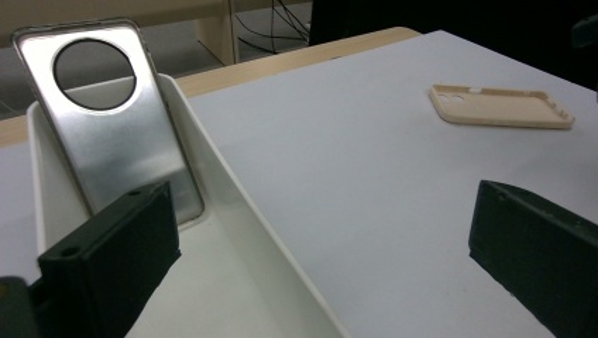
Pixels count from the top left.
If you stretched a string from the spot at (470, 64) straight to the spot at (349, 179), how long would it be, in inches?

Roughly 14.6 inches

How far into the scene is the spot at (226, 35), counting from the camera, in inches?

Roughly 66.1 inches

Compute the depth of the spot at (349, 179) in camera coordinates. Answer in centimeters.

Roughly 30.4 centimeters

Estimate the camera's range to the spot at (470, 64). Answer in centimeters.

Roughly 51.5 centimeters

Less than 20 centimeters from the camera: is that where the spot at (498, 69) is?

No

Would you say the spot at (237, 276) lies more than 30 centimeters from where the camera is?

No

